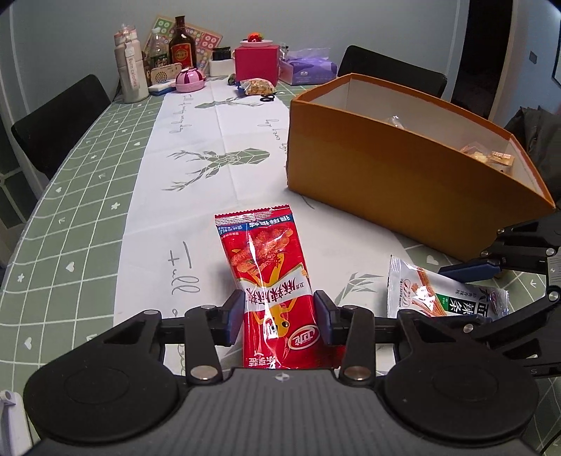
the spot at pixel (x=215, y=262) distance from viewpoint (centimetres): 24.4
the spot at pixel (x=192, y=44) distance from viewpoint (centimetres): 70.5
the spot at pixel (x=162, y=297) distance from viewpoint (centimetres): 21.4
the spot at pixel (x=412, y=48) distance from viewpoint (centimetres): 91.1
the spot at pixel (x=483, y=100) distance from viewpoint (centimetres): 189.7
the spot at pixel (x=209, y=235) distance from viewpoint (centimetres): 26.8
